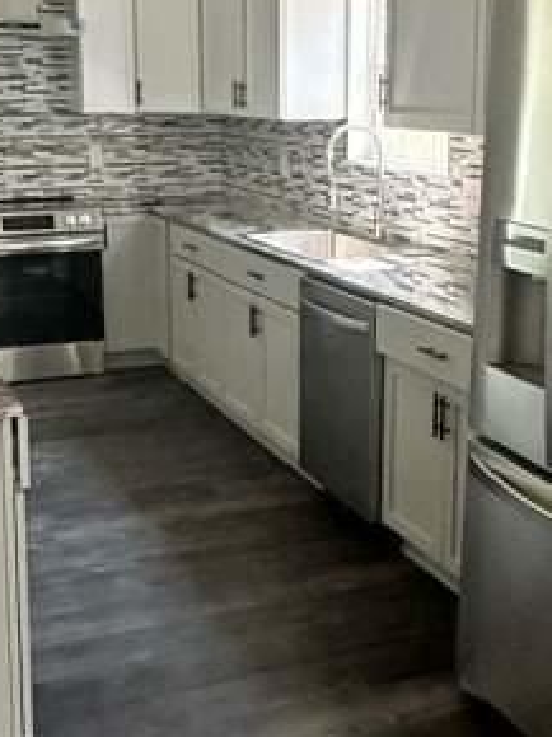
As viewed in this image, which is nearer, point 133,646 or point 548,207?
point 548,207

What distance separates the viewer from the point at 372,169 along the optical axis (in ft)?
16.2

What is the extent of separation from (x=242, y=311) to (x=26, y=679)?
2611 millimetres

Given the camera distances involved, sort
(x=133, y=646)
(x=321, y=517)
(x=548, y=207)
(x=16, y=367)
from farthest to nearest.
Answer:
(x=16, y=367)
(x=321, y=517)
(x=133, y=646)
(x=548, y=207)

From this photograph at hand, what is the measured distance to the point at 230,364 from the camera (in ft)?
17.0

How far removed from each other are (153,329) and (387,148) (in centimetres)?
197

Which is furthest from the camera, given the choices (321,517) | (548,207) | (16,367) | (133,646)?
(16,367)

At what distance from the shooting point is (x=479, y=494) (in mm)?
2824

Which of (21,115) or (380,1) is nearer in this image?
(380,1)

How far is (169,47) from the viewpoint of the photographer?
5.98m

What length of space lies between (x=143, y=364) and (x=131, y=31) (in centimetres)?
186

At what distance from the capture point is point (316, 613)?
345 cm

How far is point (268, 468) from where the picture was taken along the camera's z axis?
469 cm

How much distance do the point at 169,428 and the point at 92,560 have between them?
57.4 inches

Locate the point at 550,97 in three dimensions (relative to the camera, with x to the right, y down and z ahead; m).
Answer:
(0.61, -0.60, 2.40)

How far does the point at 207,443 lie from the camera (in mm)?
5000

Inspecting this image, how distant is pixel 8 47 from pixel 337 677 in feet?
14.0

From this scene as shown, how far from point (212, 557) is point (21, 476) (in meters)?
1.45

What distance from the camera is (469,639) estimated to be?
2.93 meters

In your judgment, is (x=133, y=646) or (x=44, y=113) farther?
(x=44, y=113)

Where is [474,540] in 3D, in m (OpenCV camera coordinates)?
(0.51, 0.44, 2.87)

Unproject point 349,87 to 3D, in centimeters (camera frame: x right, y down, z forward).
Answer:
(34, -128, 497)

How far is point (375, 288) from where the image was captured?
3.69m
